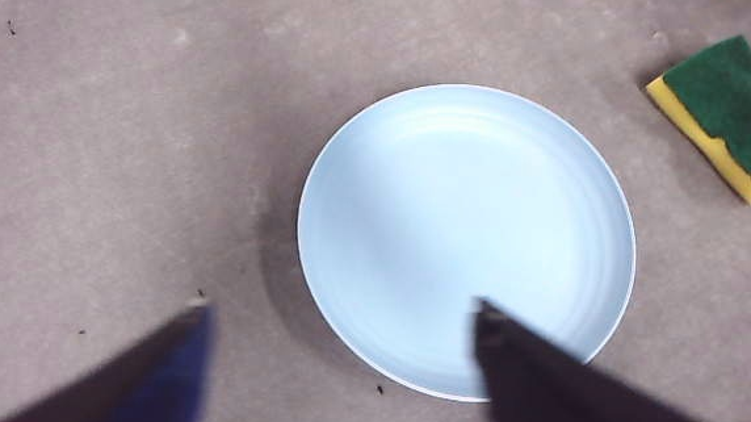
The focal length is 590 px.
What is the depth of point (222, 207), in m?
0.398
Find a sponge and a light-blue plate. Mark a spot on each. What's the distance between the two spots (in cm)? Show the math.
Sponge: at (704, 92), depth ~ 38.7 cm
Light-blue plate: at (456, 193), depth ~ 39.3 cm
Difference across the image ~ 17.1 cm
Depth difference = 39.3 - 38.7 = 0.6 cm
Straight-line distance = sqrt(difference across the image**2 + depth difference**2) = sqrt(17.1**2 + 0.6**2) = 17.1 cm
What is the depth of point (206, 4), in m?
0.466
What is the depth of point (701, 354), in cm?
35.5
